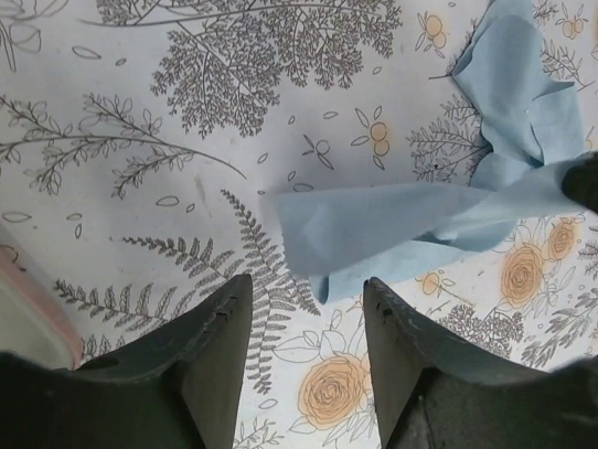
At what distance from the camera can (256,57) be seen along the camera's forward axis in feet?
0.587

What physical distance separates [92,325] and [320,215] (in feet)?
0.326

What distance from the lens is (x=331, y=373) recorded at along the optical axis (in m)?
0.221

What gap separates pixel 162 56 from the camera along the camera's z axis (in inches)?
6.45

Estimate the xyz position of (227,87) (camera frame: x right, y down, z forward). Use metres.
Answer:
(-0.029, -0.055, 0.176)

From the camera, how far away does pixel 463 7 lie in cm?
22.0

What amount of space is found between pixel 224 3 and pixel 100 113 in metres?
0.064

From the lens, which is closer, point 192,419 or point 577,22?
point 192,419

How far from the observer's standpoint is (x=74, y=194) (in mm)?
159

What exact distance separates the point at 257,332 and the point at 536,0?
9.40 inches

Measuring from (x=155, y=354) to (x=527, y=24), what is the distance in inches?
9.26

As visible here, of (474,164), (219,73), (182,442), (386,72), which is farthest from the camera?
(474,164)

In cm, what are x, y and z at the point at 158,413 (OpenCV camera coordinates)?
(-2.1, 2.8, 6.4)

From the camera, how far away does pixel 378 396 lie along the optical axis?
118 millimetres

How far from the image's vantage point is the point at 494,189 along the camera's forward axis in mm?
243

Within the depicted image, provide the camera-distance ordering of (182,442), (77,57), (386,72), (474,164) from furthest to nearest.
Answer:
(474,164)
(386,72)
(77,57)
(182,442)

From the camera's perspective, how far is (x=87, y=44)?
0.503 feet

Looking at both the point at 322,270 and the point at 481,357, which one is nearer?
the point at 481,357

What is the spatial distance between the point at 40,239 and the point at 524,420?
163 millimetres

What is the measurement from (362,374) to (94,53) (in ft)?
0.633

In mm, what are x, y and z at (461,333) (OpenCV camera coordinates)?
(100, 67, 258)

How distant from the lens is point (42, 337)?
162mm

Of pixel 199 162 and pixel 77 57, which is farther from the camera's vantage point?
pixel 199 162
